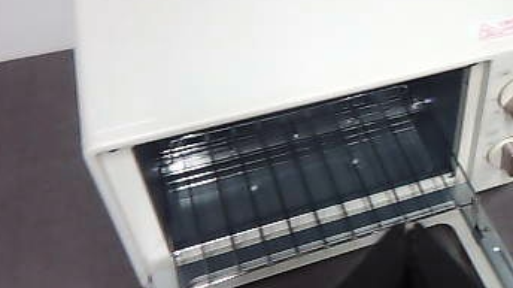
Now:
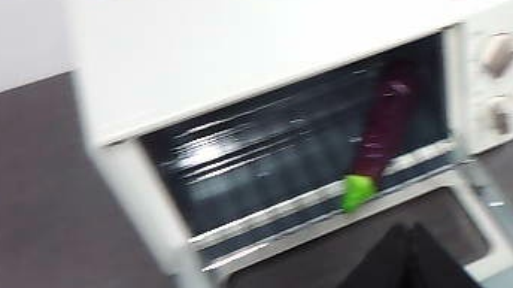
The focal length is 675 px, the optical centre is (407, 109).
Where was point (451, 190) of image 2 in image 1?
[451, 228]
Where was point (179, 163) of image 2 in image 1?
[169, 168]
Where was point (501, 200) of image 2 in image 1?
[501, 245]
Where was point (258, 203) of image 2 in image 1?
[248, 220]
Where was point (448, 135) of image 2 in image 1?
[454, 169]
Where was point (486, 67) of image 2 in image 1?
[506, 108]
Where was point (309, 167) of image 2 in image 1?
[305, 187]
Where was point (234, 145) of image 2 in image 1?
[229, 155]
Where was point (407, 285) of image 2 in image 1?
on the gripper
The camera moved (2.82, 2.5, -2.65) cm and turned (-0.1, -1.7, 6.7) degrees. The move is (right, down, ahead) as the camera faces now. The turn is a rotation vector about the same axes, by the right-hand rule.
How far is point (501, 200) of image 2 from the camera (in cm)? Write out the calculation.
Same point in image 1: (501, 245)
Lens distortion: small
With the camera's turn undone = (501, 245) rotated by (0.1, 1.7, -6.7) degrees = (537, 231)
Shift in x = 537 − 501 = 36 px
Pixels from centre = 537 − 407 = 130 px
Depth = (focal length × move right − pixels from centre × move ahead) ÷ shift = (675 × 2.82 − 130 × (-2.65)) ÷ 36 = (1903.5 − (-344.5)) ÷ 36 = 2248 ÷ 36 = 62.4 cm
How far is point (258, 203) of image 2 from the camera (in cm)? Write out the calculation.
Same point in image 1: (248, 220)
Lens distortion: small
With the camera's turn undone = (248, 220) rotated by (0.1, 1.7, -6.7) degrees = (283, 235)
Shift in y = 235 − 203 = 32 px
Pixels from centre = 235 − 109 = 126 px
Depth = (focal length × move down − pixels from centre × move ahead) ÷ shift = (675 × 2.5 − 126 × (-2.65)) ÷ 32 = (1687.5 − (-333.9)) ÷ 32 = 2021.4 ÷ 32 = 63.2 cm
